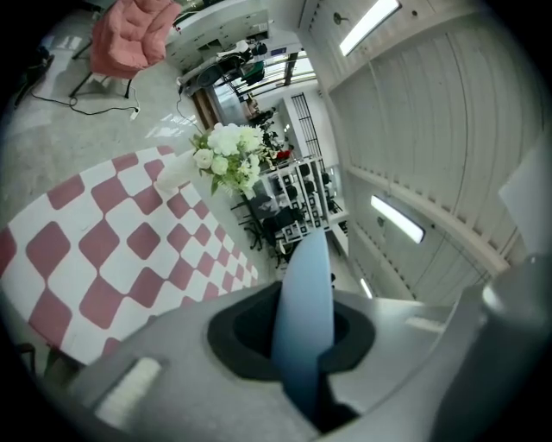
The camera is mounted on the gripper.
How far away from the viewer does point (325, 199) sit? 10 feet.
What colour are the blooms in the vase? Mostly white
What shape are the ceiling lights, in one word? Rectangular
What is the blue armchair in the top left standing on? The armchair is pink, and it's on a grey floor.
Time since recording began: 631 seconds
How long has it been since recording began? It has been 631 seconds since recording began.
